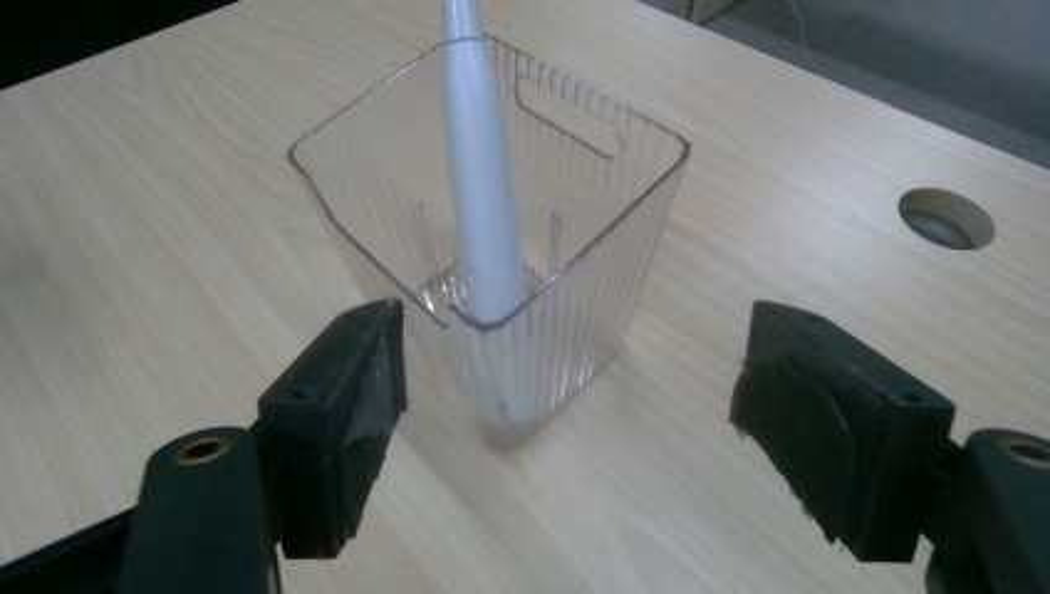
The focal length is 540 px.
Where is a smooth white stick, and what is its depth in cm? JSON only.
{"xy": [476, 127], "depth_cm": 19.4}
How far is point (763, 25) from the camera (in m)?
1.784
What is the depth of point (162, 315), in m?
0.275
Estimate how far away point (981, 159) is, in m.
0.341
